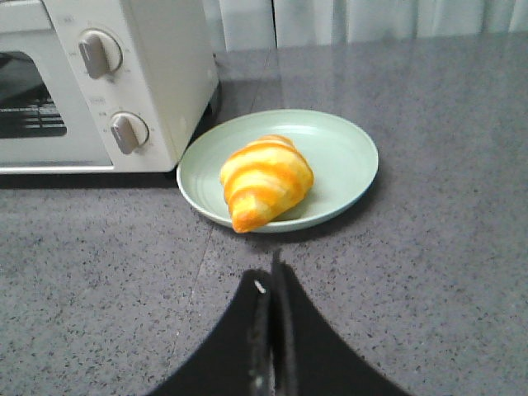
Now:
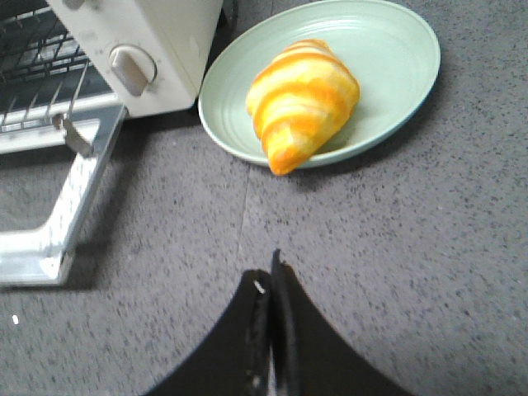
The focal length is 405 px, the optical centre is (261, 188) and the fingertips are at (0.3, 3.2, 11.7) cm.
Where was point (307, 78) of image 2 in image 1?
[274, 161]
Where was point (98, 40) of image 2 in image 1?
[104, 105]
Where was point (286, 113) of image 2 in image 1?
[253, 184]
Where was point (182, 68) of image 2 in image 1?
[170, 139]
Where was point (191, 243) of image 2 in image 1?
[148, 284]
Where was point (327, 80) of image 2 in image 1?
[289, 165]
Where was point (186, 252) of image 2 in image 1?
[141, 291]
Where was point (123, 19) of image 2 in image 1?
[131, 93]
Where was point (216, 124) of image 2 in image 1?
[190, 188]
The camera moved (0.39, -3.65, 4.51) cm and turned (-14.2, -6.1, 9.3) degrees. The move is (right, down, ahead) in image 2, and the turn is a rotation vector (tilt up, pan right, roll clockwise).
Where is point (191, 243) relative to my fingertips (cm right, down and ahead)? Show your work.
In image 1: (148, 284)
Lens distortion: small
Corrected for the turn = (148, 284) rotated by (14.2, 6.1, -9.3) degrees = (204, 194)
Parallax in y = 194 - 243 = -49 px
Pixels from centre = 194 - 188 = 6 px
Depth = (focal length * move down - pixels from centre * move ahead) / parallax = (405 * (-3.65) - 6 * 4.51) / (-49) = (-1478.25 - 27.06) / (-49) = -1505.31 / (-49) = 30.7 cm
Right of the camera = (x - centre x) * depth / focal length = (191 - 261) * 30.7 / 405 = -5.3 cm
Down from the camera = (y - centre y) * depth / focal length = (243 - 188) * 30.7 / 405 = 4.2 cm
Offset = (right, down, depth) - fingertips = (-5.3, 4.2, 30.7) - (0.3, 3.2, 11.7) = (-5.6, 1.0, 19.0) cm
Would the fingertips close on that exact spot? no
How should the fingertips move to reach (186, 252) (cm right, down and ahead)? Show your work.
In image 1: (141, 291)
Lens distortion: small
Corrected for the turn = (141, 291) rotated by (14.2, 6.1, -9.3) degrees = (199, 201)
Parallax in y = 201 - 252 = -51 px
Pixels from centre = 201 - 188 = 13 px
Depth = (focal length * move down - pixels from centre * move ahead) / parallax = (405 * (-3.65) - 13 * 4.51) / (-51) = (-1478.25 - 58.63) / (-51) = -1536.88 / (-51) = 30.1 cm
Right of the camera = (x - centre x) * depth / focal length = (186 - 261) * 30.1 / 405 = -5.6 cm
Down from the camera = (y - centre y) * depth / focal length = (252 - 188) * 30.1 / 405 = 4.8 cm
Offset = (right, down, depth) - fingertips = (-5.6, 4.8, 30.1) - (0.3, 3.2, 11.7) = (-5.9, 1.6, 18.4) cm
Would the fingertips close on that exact spot? no
